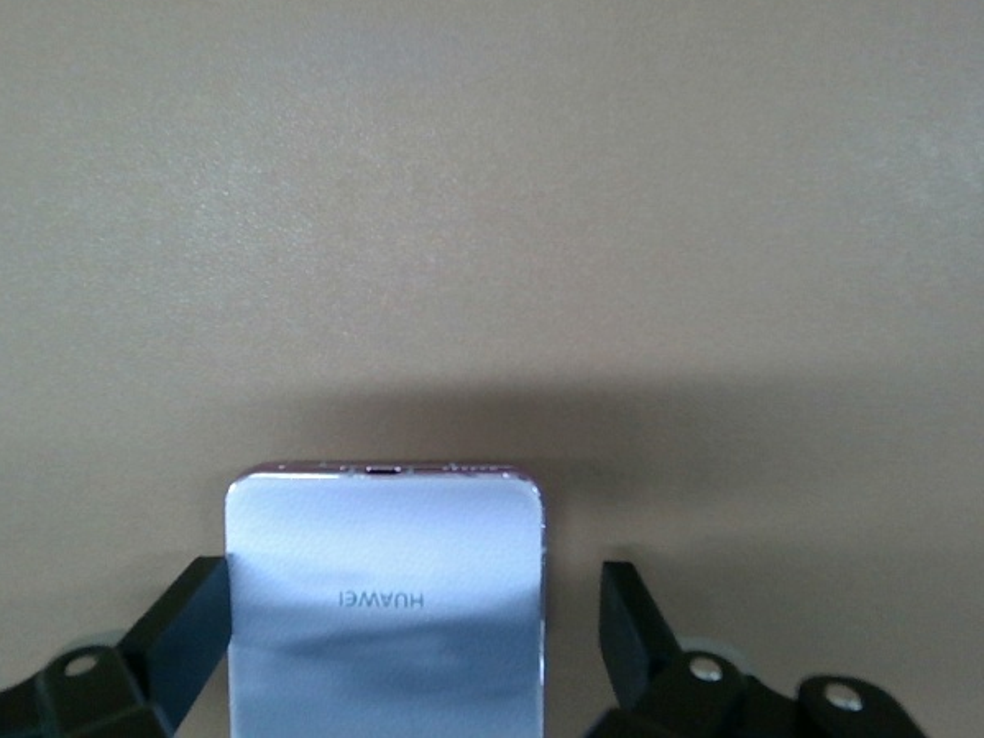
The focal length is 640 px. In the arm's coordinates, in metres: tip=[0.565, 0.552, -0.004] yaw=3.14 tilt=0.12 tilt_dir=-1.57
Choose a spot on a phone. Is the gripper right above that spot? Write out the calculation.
Phone: pixel (386, 581)
Where the gripper would land: (420, 577)
Error right in the picture ≈ -0.007 m
Error up in the picture ≈ 0.005 m
Picture right, in the arm's axes = (cos(yaw), sin(yaw)) = (cos(3.14), sin(3.14)) = (-1.000, 0.002)
Picture up, in the arm's axes = (-sin(yaw), cos(yaw)) = (-0.002, -1.000)
Move = error right × picture right + error up × picture up = -0.007 × (-1.000, 0.002) + 0.005 × (-0.002, -1.000) = (0.007, -0.005) m
New position = tip + move = (0.565, 0.552) + (0.007, -0.005) = (0.572, 0.547) m
Length of the move = √(0.007² + (-0.005)²) = 0.009 m
Lined up (within 0.02 m)? 0.009 < 0.02, so yes
